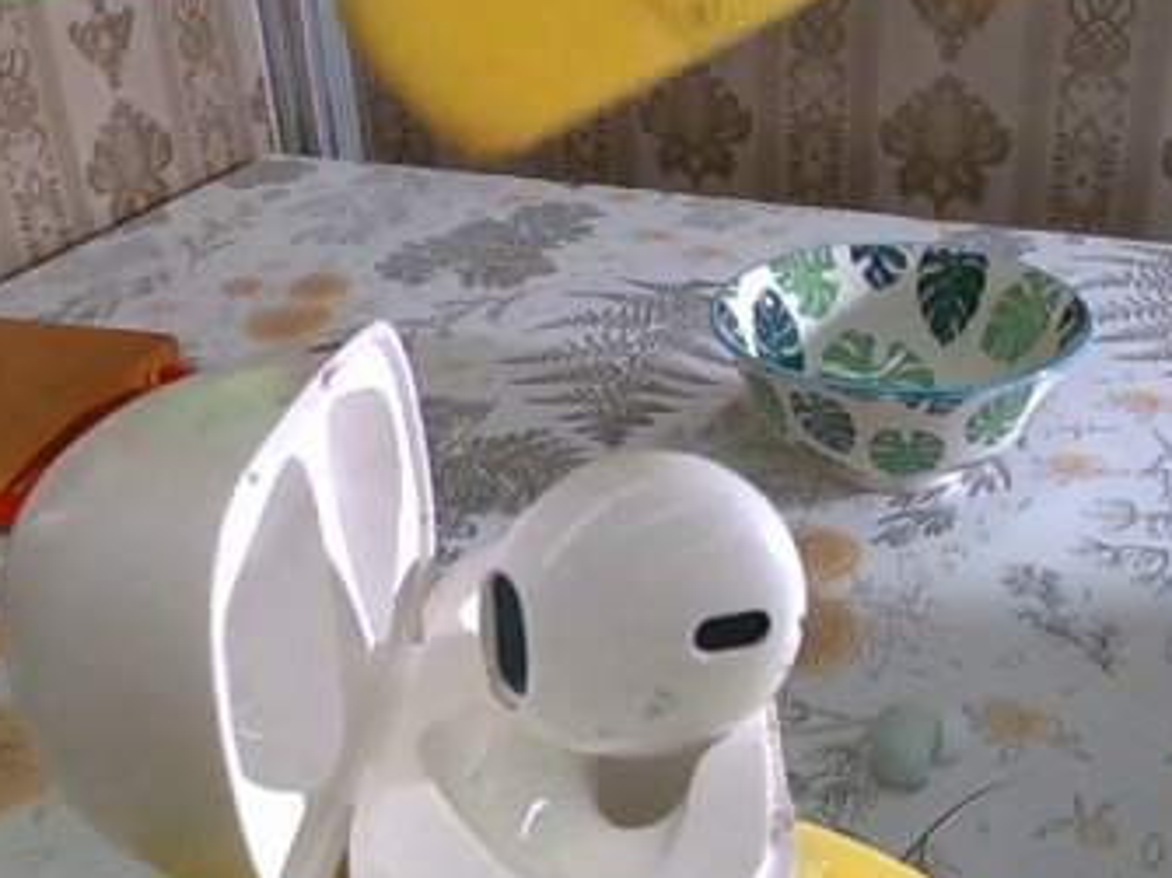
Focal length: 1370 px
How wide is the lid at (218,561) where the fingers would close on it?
approximately 2.2 centimeters
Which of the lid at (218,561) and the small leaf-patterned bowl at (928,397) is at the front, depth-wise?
the lid
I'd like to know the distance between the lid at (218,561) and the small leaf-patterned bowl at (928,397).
approximately 36.6 centimeters
